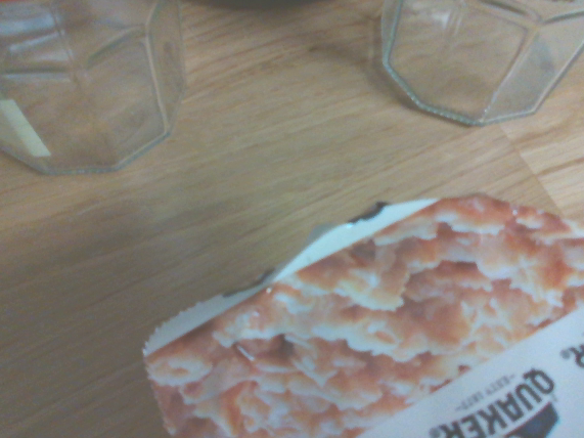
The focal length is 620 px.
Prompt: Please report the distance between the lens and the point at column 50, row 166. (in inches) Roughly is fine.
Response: Approximately 9 in.

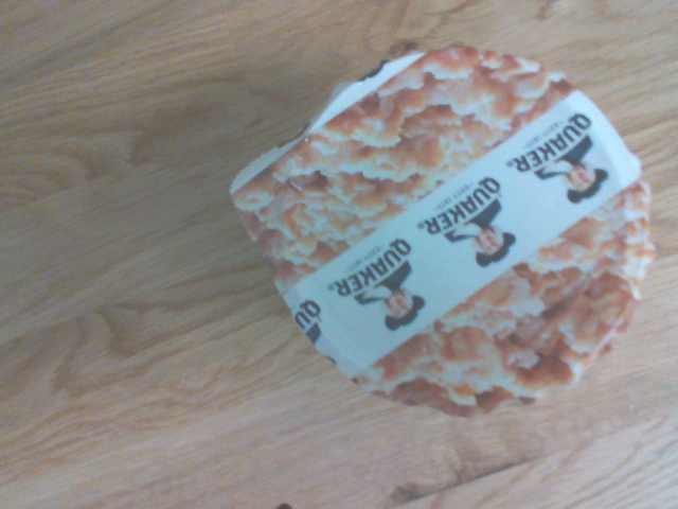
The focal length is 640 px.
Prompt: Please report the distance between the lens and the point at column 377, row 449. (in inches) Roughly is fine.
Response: Approximately 10 in.

